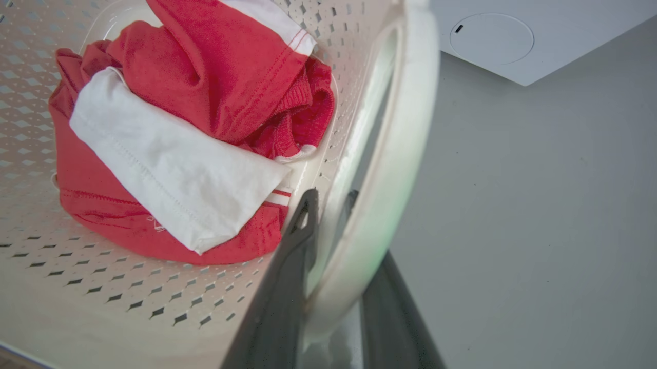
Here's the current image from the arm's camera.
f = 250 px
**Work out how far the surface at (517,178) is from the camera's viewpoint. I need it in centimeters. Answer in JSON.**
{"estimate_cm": 41.8}

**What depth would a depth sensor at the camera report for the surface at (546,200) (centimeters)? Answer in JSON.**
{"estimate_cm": 41.1}

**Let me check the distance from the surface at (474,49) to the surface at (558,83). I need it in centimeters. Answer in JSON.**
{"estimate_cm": 18.3}

